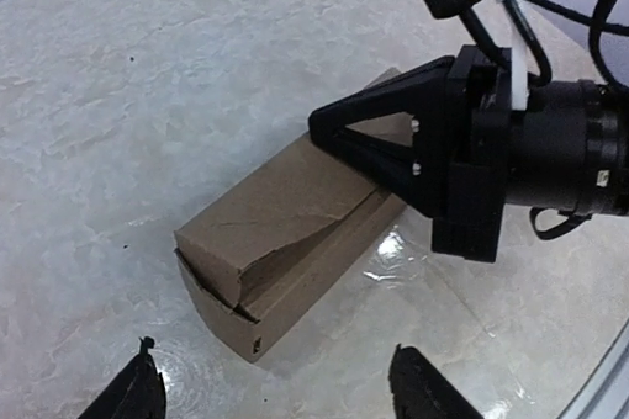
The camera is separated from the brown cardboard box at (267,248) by 18 cm.
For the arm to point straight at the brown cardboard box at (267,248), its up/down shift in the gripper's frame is 3 cm down.
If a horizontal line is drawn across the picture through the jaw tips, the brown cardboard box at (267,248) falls above it.
